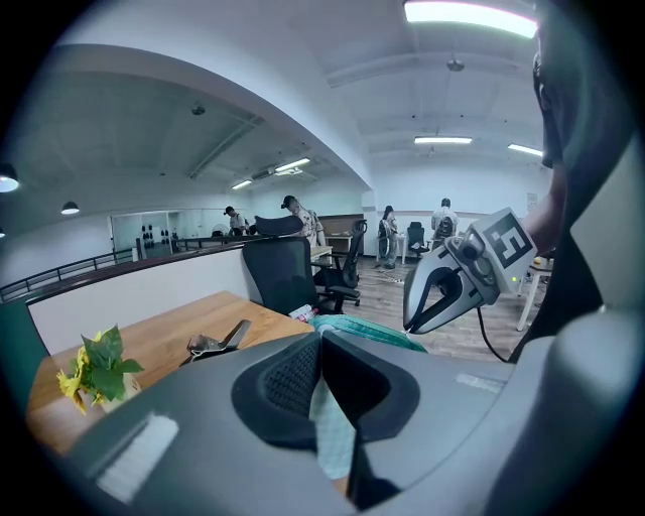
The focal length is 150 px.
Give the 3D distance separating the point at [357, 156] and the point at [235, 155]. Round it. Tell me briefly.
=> approx 3.4 m
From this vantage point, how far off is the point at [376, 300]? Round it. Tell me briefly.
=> Roughly 2.1 m.
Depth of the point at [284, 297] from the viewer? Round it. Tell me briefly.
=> Its depth is about 1.0 m.
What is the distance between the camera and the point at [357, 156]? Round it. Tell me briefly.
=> The depth is 2.8 m.
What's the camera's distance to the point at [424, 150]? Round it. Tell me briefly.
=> 3.1 m.
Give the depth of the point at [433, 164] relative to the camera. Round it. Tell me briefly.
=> Its depth is about 3.2 m.
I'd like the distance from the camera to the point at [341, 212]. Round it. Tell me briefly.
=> The point at [341, 212] sits about 4.7 m away.
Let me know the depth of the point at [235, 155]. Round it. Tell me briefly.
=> Estimated at 3.6 m.
